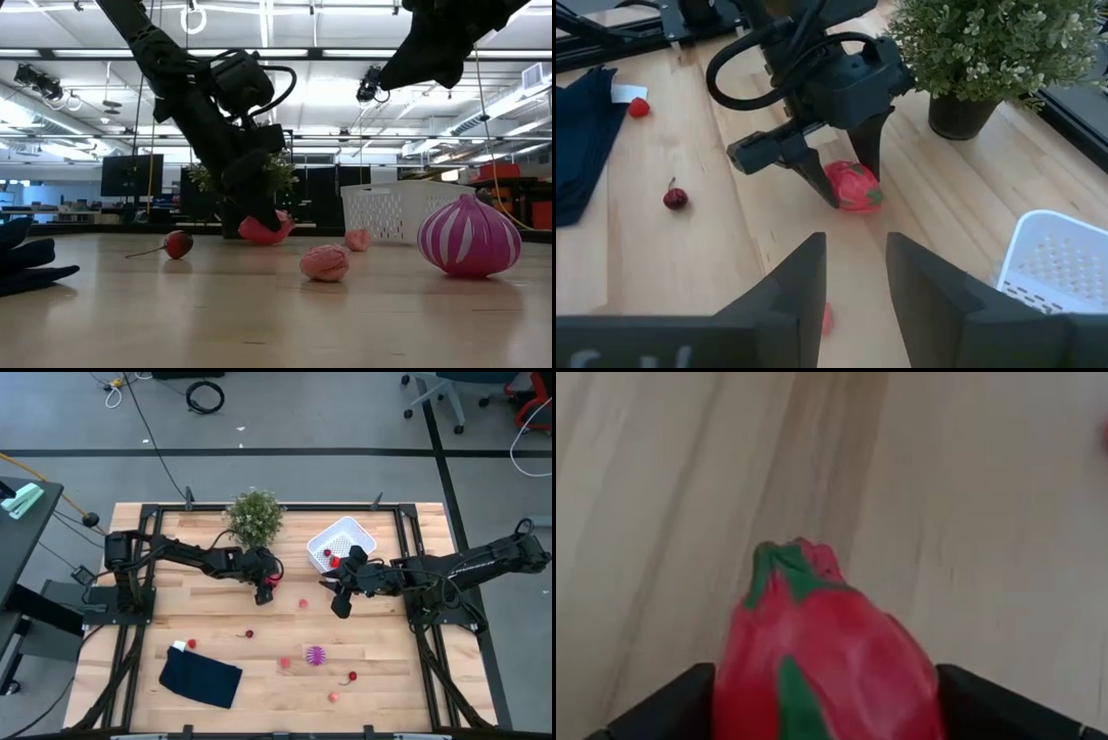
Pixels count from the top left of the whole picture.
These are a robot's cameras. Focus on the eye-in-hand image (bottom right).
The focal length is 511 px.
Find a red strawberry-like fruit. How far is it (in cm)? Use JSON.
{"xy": [827, 719], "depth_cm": 8.0}
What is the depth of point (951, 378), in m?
0.156
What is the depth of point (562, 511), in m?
0.146
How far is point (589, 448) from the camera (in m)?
0.151
